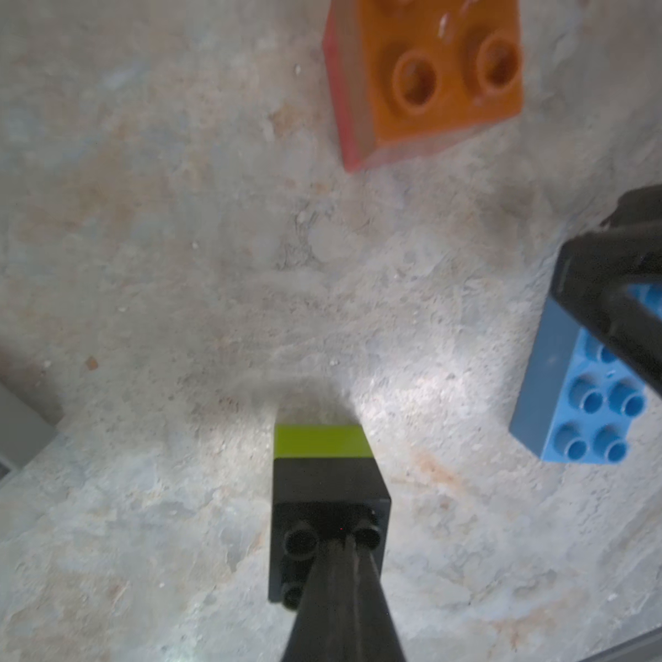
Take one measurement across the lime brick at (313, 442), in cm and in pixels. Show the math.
Real span ≈ 2.9 cm
Edge pixels: (274, 442), (368, 442)
Apparent span = 368 - 274 = 94 px
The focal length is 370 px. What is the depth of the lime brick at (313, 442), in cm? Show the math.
Distance from the camera = focal length * real span / apparent span = 370 * 2.9 / 94 = 11.4 cm
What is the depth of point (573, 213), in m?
0.117
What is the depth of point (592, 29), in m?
0.103
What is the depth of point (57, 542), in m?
0.121
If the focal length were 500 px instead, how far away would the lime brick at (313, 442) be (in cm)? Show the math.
Distance from the camera = focal length * real span / apparent span = 500 * 2.9 / 94 = 15.4 cm
